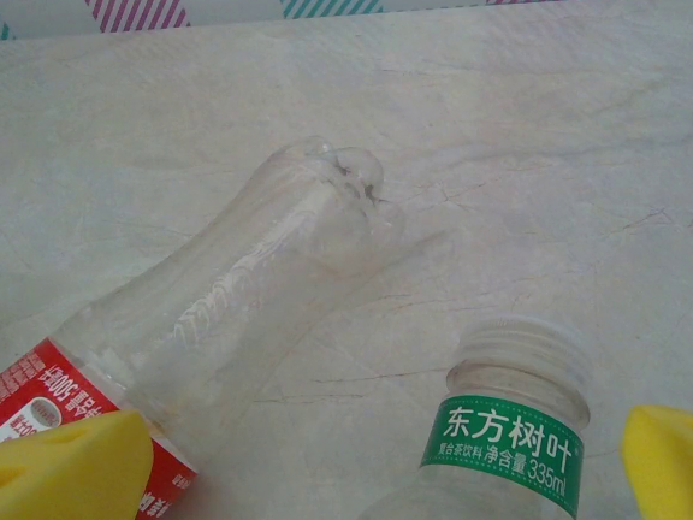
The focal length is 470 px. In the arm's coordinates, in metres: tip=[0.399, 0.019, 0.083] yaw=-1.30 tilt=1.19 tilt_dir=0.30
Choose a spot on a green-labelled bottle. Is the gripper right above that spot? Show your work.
Green-labelled bottle: at (509, 439)
Where the gripper would land: (394, 480)
Offset right in the image ~ 0.028 m
Offset up in the image ~ 0.006 m
Image right, in the arm's axes = (cos(yaw), sin(yaw)) = (cos(-1.30), sin(-1.30)) = (0.267, -0.964)
Image up, in the arm's axes = (-sin(yaw), cos(yaw)) = (0.964, 0.267)
Move = offset right * image right + offset up * image up = 0.028 * (0.267, -0.964) + 0.006 * (0.964, 0.267) = (0.013, -0.025) m
Target = tip + move = (0.399, 0.019) + (0.013, -0.025) = (0.412, -0.006) m
Distance to move = sqrt(0.013**2 + (-0.025)**2) = 0.028 m
Lined up (within 0.02 m)? 0.028 >= 0.02, so no
